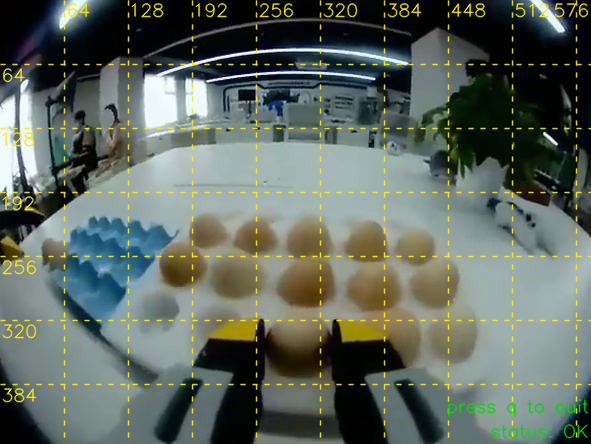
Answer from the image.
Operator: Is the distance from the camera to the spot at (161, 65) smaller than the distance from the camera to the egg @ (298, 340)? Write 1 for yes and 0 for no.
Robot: 0
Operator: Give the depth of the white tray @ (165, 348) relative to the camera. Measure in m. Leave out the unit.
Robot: 0.103
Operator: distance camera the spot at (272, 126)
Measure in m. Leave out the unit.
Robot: 2.374
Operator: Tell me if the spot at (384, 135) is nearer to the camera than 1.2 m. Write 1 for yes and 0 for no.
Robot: 0
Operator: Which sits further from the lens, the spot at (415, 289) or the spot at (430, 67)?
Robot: spot at (430, 67)
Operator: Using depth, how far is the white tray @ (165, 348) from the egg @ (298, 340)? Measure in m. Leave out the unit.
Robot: 0.091
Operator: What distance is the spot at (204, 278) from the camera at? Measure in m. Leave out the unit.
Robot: 0.155
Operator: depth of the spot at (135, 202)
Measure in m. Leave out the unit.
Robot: 0.375
